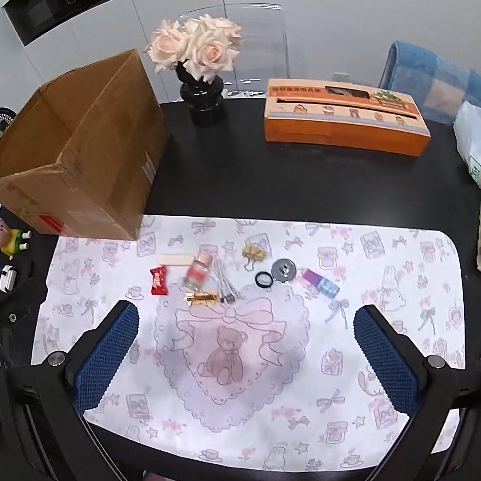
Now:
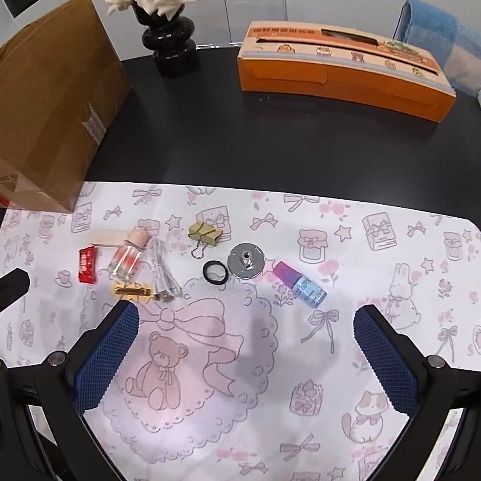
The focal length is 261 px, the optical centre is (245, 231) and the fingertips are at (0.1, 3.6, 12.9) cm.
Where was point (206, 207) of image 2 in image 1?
[251, 234]
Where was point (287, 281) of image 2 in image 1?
[313, 282]
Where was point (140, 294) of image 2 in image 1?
[208, 299]
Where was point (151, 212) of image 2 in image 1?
[209, 239]
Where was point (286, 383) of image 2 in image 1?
[317, 352]
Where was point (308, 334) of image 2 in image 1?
[329, 317]
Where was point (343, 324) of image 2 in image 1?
[352, 309]
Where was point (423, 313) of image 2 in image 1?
[407, 299]
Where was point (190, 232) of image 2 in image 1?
[243, 253]
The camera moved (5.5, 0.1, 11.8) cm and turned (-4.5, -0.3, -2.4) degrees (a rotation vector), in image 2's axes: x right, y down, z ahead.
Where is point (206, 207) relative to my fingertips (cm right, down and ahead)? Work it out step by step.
In image 1: (251, 234)
Lens distortion: small
Corrected for the turn = (251, 234) rotated by (4.5, 0.3, 2.4) degrees = (253, 214)
Parallax in x = 253 - 206 = 47 px
Pixels from centre = 253 - 245 = 8 px
Depth = (focal length × move right - pixels from centre × move ahead) / parallax = (261 × 5.5 - 8 × 11.8) / 47 = (1435.5 - 94.4) / 47 = 1341.1 / 47 = 28.5 cm
Right of the camera ≈ -4.3 cm
Down from the camera ≈ -2.8 cm
From the fingertips = (right, down, depth) - fingertips = (-4.3, -2.8, 28.5) - (0.1, 3.6, 12.9) = (-4.4, -6.4, 15.6) cm
If I closed now, would that point be between the fingertips? no
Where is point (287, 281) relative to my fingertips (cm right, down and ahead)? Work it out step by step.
In image 1: (313, 282)
Lens distortion: too large to triangulate
Estimated depth ≈ 24.0 cm
Right of the camera ≈ 4.0 cm
Down from the camera ≈ 4.7 cm
From the fingertips = (right, down, depth) - fingertips = (4.0, 4.7, 24.0) - (0.1, 3.6, 12.9) = (3.9, 1.1, 11.1) cm
If I closed now, would that point be between the fingertips? no
